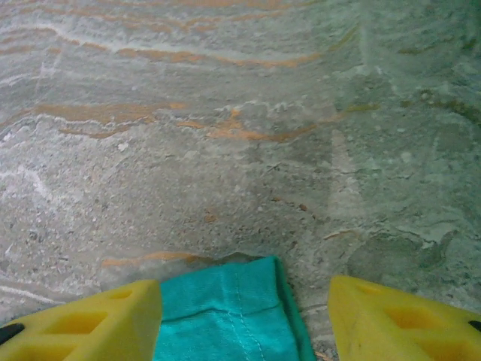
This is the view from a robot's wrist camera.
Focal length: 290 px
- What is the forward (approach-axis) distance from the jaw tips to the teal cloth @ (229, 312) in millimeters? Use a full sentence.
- The teal cloth lies ahead of the gripper tips, along the gripper axis, by 6 mm.
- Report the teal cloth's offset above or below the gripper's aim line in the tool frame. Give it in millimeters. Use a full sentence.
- To bring the jaws onto the teal cloth vertically in the wrist view, the gripper should travel 16 mm down.
